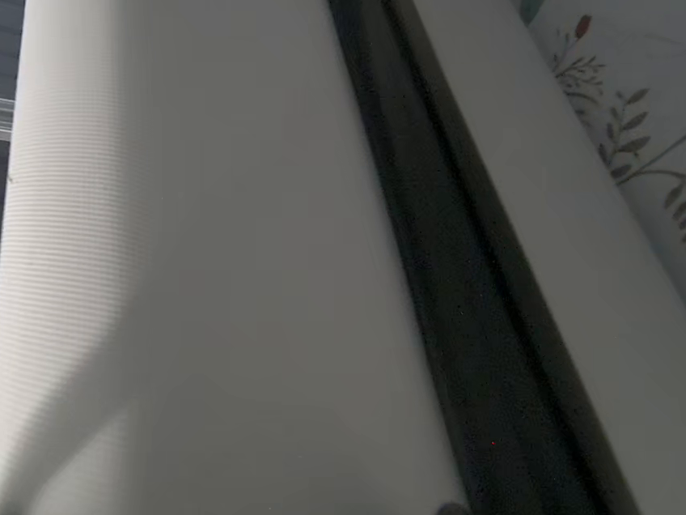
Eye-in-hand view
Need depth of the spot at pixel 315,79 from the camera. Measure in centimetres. about 14.4 cm
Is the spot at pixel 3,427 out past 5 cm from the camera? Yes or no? yes
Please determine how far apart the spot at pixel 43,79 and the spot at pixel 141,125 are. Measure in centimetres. about 3.0 cm
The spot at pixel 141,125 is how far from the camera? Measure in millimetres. about 112 mm
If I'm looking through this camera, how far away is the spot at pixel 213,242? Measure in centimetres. about 11.1 cm
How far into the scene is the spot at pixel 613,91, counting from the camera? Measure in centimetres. about 23.9 cm
